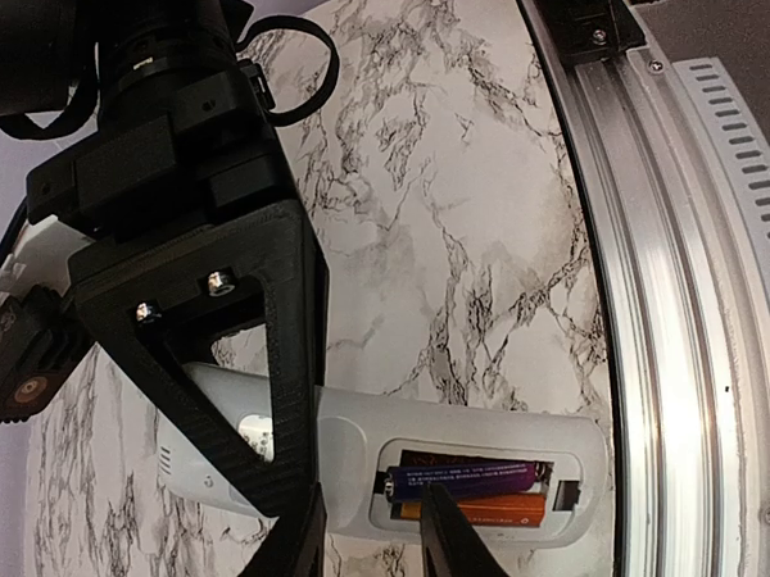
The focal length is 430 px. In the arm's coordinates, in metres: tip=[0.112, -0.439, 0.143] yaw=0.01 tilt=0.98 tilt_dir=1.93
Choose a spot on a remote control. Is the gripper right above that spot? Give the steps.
Remote control: at (347, 444)
Spot straight below the gripper: (397, 500)
Gap right in the image ≈ -0.012 m
Gap up in the image ≈ 0.016 m
Image right, in the arm's axes = (cos(yaw), sin(yaw)) = (cos(0.01), sin(0.01)) = (1.000, 0.010)
Image up, in the arm's axes = (-sin(yaw), cos(yaw)) = (-0.010, 1.000)
Move = gap right * image right + gap up * image up = -0.012 * (1.000, 0.010) + 0.016 * (-0.010, 1.000) = (-0.012, 0.016) m
Goal = tip + move = (0.112, -0.439) + (-0.012, 0.016) = (0.100, -0.423) m
Distance to move = sqrt((-0.012)^2 + 0.016^2) = 0.02000 m
Lined up (within 0.02 m)? 0.02000 >= 0.02, so no
